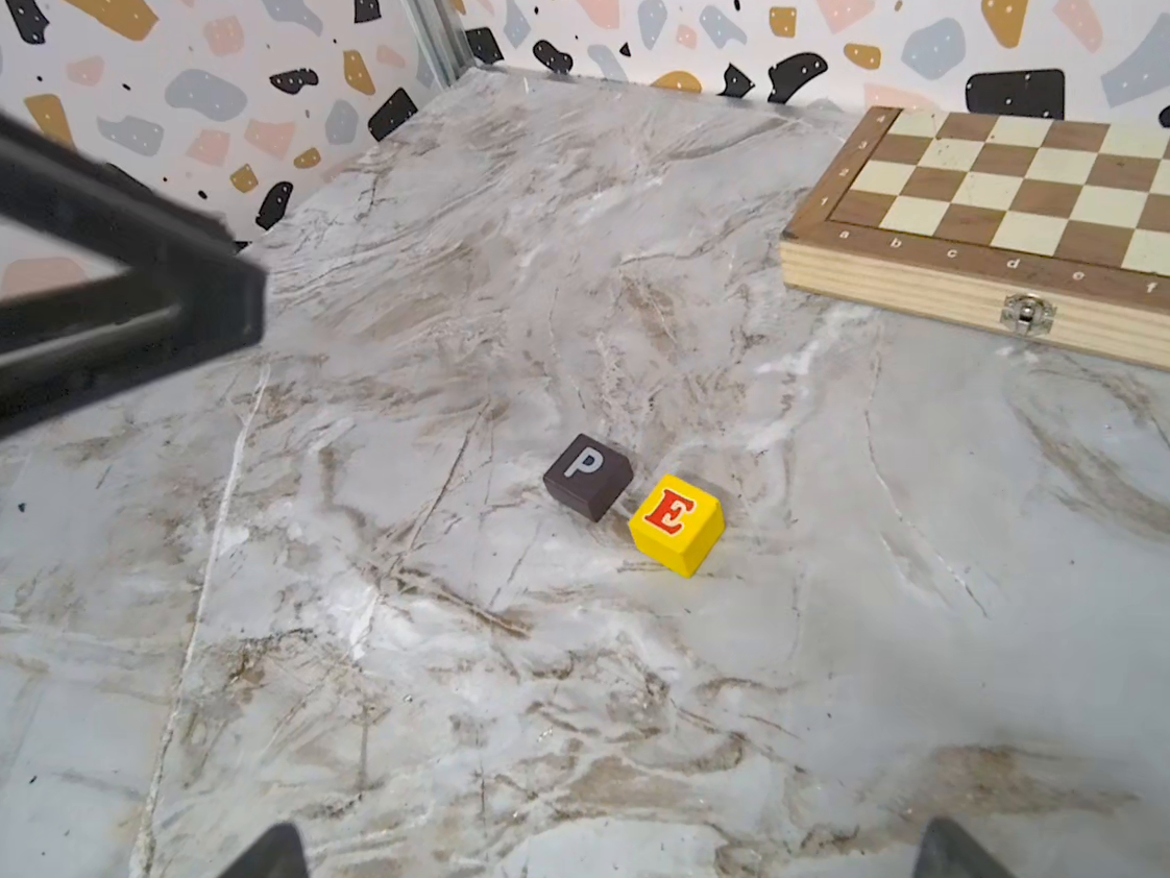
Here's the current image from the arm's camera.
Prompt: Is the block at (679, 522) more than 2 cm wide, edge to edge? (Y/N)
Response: Y

